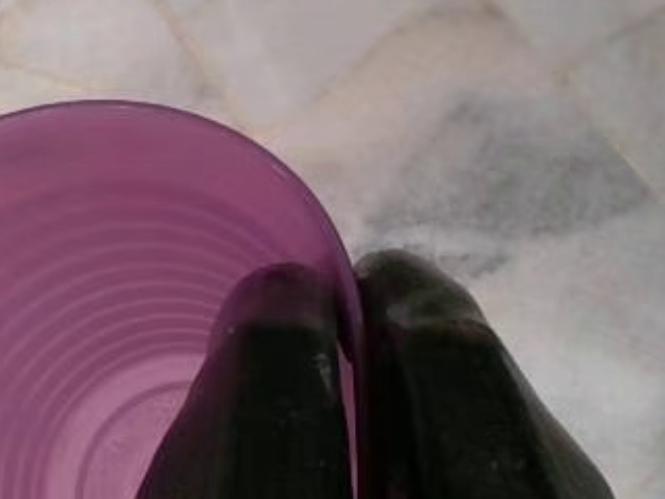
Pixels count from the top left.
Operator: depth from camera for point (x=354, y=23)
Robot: 81 centimeters
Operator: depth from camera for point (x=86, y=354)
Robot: 14 centimeters
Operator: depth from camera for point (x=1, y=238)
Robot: 12 centimeters
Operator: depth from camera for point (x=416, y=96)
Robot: 78 centimeters
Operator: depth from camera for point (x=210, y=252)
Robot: 12 centimeters
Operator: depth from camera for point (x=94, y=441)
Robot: 14 centimeters
